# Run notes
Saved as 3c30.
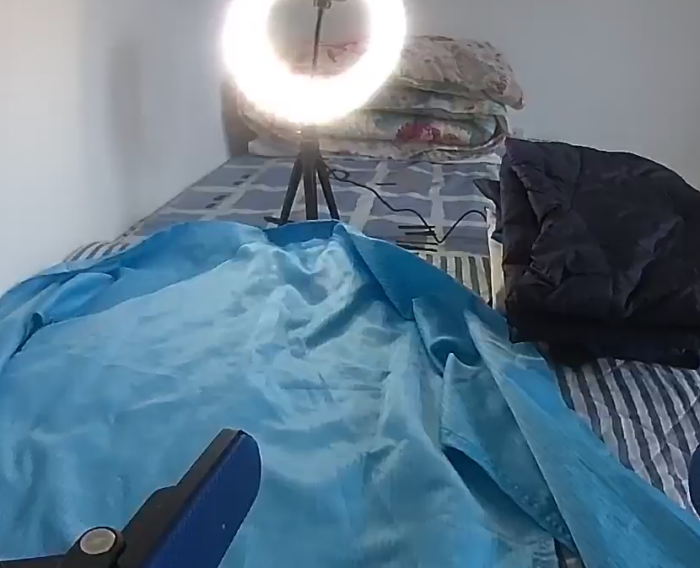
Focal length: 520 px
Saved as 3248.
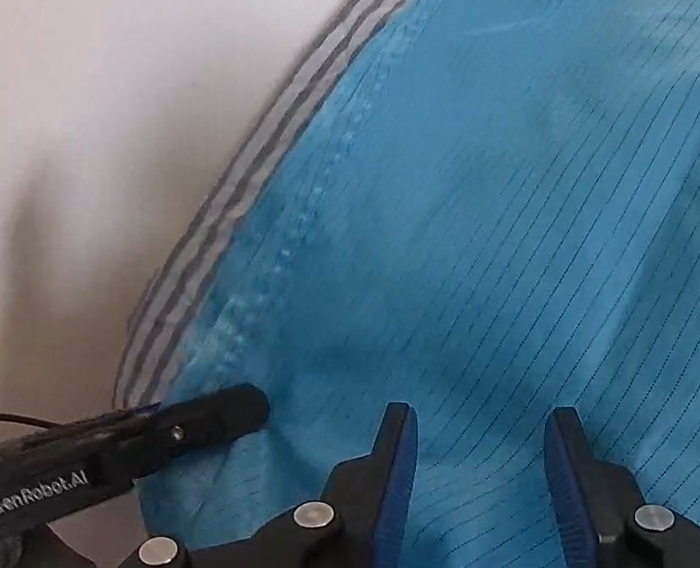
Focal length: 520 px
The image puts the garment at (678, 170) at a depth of 9.3 centimeters.
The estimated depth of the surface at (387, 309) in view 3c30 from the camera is 69.0 centimeters.
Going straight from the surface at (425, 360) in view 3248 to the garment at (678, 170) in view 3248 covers 7.6 centimeters.
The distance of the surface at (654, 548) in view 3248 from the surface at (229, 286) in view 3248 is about 16.9 centimeters.
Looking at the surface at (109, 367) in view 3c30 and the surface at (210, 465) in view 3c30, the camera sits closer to the surface at (210, 465) in view 3c30.
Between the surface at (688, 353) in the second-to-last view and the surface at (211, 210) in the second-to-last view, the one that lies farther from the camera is the surface at (211, 210) in the second-to-last view.
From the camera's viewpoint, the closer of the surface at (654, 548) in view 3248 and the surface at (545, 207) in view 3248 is the surface at (654, 548) in view 3248.
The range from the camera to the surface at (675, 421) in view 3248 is 7.8 centimeters.
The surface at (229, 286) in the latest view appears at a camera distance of 19.6 centimeters.
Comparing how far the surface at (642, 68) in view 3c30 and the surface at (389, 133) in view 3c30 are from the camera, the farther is the surface at (642, 68) in view 3c30.
